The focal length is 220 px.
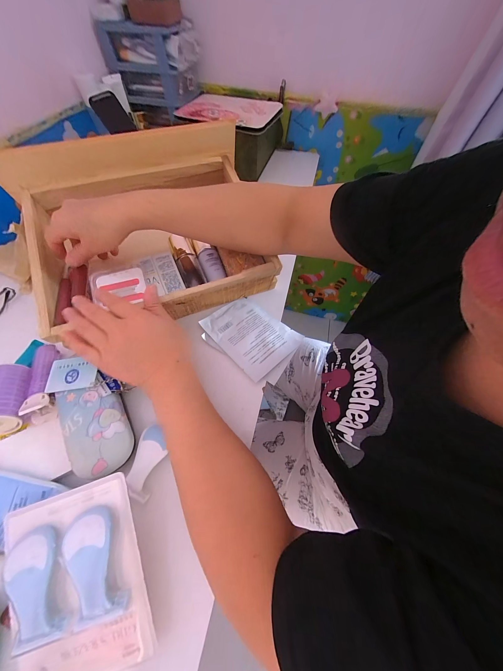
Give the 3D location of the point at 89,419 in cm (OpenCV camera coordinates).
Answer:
(-17.5, 9.1, 23.9)

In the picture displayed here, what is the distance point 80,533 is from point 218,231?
0.331 metres

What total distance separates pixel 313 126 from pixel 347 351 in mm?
662

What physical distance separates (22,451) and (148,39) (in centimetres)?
76.3

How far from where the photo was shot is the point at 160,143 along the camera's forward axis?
33.6cm

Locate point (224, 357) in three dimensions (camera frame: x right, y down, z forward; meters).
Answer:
(-0.039, 0.032, 0.319)

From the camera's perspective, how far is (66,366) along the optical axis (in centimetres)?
26.6

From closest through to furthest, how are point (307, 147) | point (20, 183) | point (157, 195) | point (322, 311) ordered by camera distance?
point (157, 195) → point (20, 183) → point (307, 147) → point (322, 311)

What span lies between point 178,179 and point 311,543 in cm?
52.3

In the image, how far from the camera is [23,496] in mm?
216

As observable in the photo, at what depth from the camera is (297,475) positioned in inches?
16.88

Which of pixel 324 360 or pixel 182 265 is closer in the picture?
pixel 182 265

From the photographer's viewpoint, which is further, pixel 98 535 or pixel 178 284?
pixel 178 284

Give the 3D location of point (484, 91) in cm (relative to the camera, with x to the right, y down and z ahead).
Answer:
(44.5, -46.7, 42.2)

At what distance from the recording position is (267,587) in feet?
0.526

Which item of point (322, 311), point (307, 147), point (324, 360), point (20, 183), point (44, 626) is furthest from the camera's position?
point (322, 311)

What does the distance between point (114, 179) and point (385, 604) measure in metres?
0.562

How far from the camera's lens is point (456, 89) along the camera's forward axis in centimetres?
47.6

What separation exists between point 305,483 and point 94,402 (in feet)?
1.263

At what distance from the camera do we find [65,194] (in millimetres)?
339

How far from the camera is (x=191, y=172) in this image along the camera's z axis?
1.256 ft

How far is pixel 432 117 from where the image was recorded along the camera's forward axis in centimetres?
53.1

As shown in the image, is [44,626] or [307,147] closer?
[44,626]
